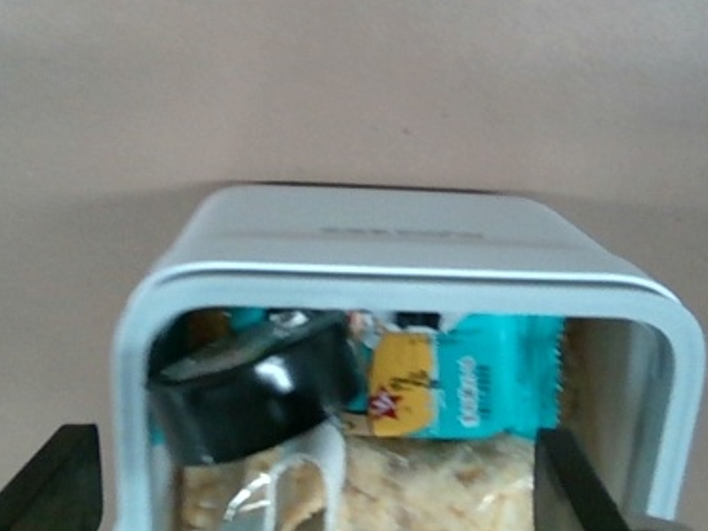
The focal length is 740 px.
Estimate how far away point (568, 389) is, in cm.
22.5
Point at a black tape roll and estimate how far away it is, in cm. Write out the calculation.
Position in the image: (229, 398)
Endpoints: (155, 416), (357, 359)
Size in the image = √((357 − 155)² + (416 − 359)²) = 210 px
Physical size ≈ 5.1 cm
Distance = focal length × physical size ÷ size in the image = 740 × 5.1 ÷ 210 = 18.0 cm
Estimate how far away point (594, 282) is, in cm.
18.0
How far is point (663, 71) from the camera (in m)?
0.288
